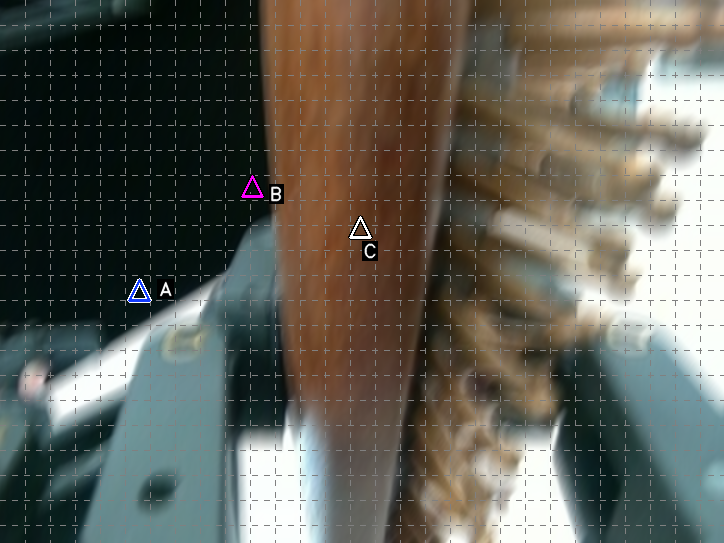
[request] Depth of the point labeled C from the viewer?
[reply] ~5.2cm
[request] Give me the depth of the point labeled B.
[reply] ~132.7cm
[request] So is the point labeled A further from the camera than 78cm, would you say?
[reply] yes
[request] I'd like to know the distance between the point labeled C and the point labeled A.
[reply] ~131.0cm
